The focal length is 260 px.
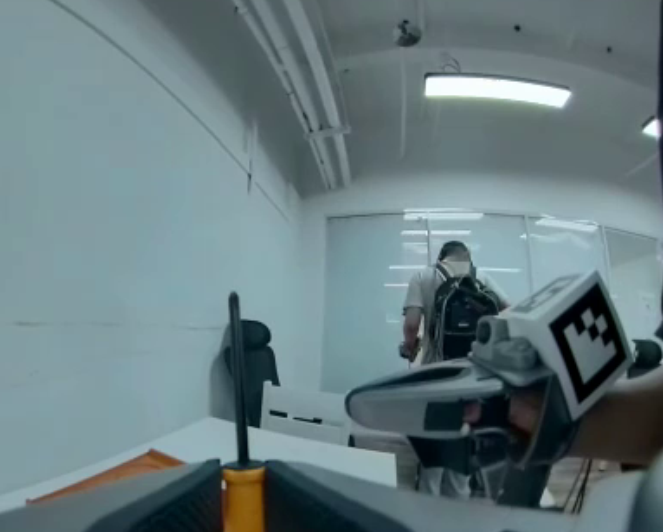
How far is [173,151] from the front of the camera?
40.20 inches

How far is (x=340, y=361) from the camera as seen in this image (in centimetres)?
268.7

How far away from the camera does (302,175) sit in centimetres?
325.6

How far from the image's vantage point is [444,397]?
14.4 centimetres

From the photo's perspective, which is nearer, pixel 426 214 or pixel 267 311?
pixel 267 311

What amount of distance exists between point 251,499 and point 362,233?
3.004m

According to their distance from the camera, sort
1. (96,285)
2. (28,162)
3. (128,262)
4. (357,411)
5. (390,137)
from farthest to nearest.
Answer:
(390,137) → (128,262) → (96,285) → (28,162) → (357,411)

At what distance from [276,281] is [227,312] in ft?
2.627

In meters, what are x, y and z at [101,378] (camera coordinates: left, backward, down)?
(0.687, -0.536, 0.317)

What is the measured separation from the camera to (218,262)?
4.303 feet

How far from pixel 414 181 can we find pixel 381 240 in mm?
787

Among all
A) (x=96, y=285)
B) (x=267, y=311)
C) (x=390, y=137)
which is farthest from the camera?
(x=390, y=137)

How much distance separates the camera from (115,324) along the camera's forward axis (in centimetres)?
63.1

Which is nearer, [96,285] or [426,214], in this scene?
[96,285]

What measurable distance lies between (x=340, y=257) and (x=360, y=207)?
0.614 meters

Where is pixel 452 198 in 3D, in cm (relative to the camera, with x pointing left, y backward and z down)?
(-132.6, -299.9, -75.5)

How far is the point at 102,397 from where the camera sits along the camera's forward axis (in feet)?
1.722

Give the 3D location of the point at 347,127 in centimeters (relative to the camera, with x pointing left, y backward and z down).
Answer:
(-16.7, -218.2, -112.2)

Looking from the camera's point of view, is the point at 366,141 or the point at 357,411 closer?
the point at 357,411

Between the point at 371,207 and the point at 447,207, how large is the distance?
0.817m

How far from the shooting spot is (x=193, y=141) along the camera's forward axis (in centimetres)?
117.2

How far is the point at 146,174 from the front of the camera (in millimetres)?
849

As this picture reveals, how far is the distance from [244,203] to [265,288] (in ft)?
2.078
